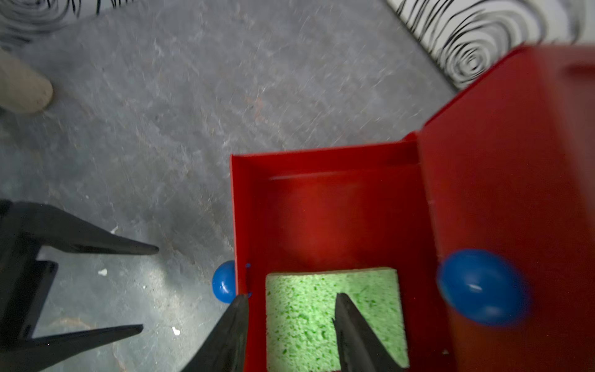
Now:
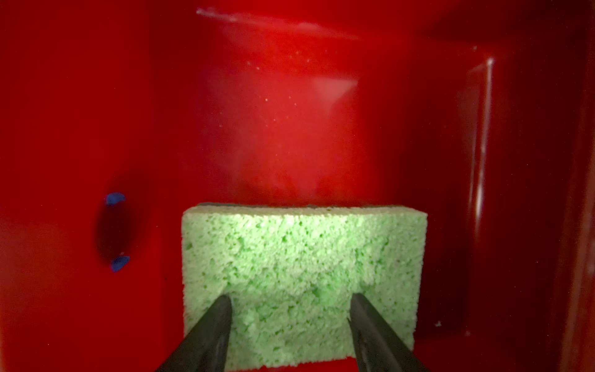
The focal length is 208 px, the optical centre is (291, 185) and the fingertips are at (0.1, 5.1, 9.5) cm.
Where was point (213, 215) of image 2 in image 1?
[280, 276]
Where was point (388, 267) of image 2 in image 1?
[378, 305]
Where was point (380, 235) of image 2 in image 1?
[369, 284]
